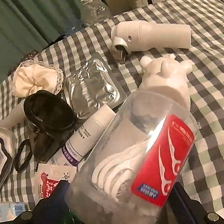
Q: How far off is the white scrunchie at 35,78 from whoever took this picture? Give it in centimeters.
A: 20.3
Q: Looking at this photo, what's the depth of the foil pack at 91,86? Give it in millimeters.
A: 186
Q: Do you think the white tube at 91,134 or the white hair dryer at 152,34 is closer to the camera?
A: white tube
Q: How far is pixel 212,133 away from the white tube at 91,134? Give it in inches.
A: 4.1
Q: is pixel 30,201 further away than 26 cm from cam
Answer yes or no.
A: No
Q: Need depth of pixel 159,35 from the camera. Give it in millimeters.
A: 170
